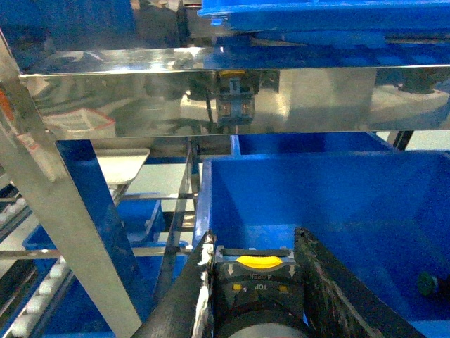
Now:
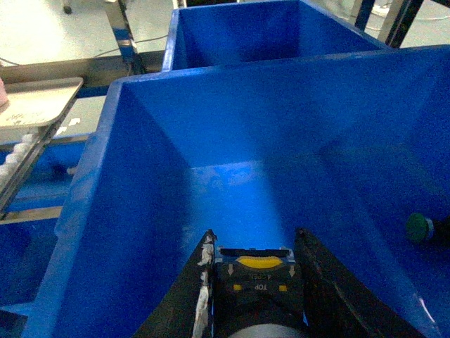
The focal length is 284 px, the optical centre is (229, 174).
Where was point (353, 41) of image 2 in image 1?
[369, 141]
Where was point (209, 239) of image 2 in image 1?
on the gripper
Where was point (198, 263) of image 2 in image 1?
on the gripper
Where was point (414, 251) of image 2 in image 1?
[424, 303]
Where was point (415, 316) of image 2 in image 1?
out of view
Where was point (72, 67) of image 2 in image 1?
[142, 141]
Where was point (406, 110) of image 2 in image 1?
[412, 194]
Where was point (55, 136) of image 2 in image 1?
[126, 192]
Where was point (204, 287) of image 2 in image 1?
on the gripper
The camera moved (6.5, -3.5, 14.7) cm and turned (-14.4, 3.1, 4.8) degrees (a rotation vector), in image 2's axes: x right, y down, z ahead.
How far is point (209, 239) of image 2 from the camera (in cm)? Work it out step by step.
In image 1: it moves with the camera, so can't triangulate
Estimated depth ≈ 9.2 cm
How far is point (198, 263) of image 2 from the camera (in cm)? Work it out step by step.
In image 1: it moves with the camera, so can't triangulate
Estimated depth ≈ 7.6 cm
